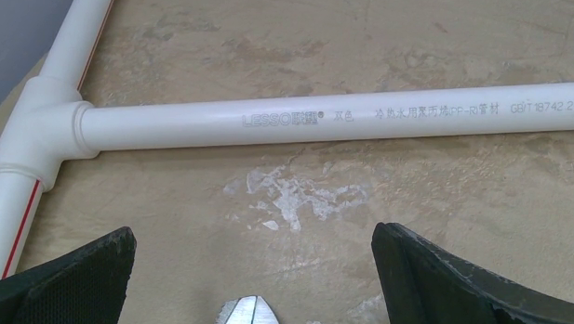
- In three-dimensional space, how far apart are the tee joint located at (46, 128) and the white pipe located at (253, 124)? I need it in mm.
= 117
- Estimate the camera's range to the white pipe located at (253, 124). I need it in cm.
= 21.8
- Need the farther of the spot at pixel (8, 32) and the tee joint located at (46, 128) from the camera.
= spot at pixel (8, 32)
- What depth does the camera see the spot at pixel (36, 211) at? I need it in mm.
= 228
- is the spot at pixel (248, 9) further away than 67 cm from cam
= No
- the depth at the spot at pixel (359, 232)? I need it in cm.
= 20.5
